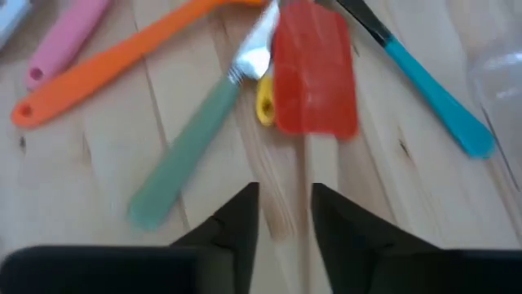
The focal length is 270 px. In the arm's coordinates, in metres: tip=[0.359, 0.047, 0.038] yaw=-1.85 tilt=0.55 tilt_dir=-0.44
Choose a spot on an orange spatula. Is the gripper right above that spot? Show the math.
Orange spatula: pixel (107, 69)
Going straight down, the gripper lands at: (269, 194)
Offset right in the image ≈ -0.099 m
Offset up in the image ≈ 0.074 m
Image right, in the arm's axes = (cos(yaw), sin(yaw)) = (cos(-1.85), sin(-1.85)) = (-0.276, -0.961)
Image up, in the arm's axes = (-sin(yaw), cos(yaw)) = (0.961, -0.276)
Move = offset right × image right + offset up × image up = -0.099 × (-0.276, -0.961) + 0.074 × (0.961, -0.276) = (0.098, 0.075) m
Target = tip + move = (0.359, 0.047) + (0.098, 0.075) = (0.457, 0.122) m
Length of the move = √(0.098² + 0.075²) = 0.123 m
Lined up (within 0.02 m)? 0.123 ≥ 0.02, so no
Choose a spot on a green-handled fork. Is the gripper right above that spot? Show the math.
Green-handled fork: pixel (189, 149)
Going straight down, the gripper lands at: (269, 194)
Offset right in the image ≈ -0.049 m
Offset up in the image ≈ 0.027 m
Image right, in the arm's axes = (cos(yaw), sin(yaw)) = (cos(-1.85), sin(-1.85)) = (-0.276, -0.961)
Image up, in the arm's axes = (-sin(yaw), cos(yaw)) = (0.961, -0.276)
Move = offset right × image right + offset up × image up = -0.049 × (-0.276, -0.961) + 0.027 × (0.961, -0.276) = (0.039, 0.040) m
Target = tip + move = (0.359, 0.047) + (0.039, 0.040) = (0.398, 0.087) m
Length of the move = √(0.039² + 0.040²) = 0.056 m
Lined up (within 0.02 m)? 0.056 ≥ 0.02, so no
